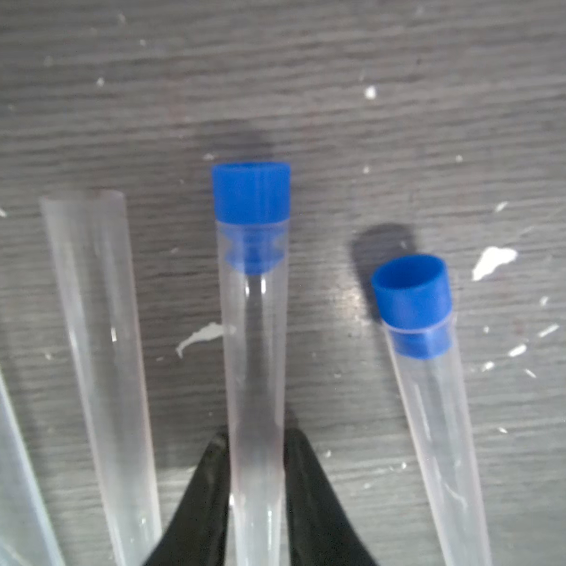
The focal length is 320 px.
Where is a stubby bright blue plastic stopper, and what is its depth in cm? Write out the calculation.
Location: (409, 281)
Opposite edges: (404, 257), (431, 357)
Size in pixels = √((431 - 404)² + (357 - 257)²) = 104 px
Real size ≈ 2.3 cm
Depth = focal length × real size / size in pixels = 320 × 2.3 / 104 = 7.1 cm
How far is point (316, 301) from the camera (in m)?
0.081
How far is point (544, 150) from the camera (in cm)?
7.1
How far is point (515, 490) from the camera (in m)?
0.108
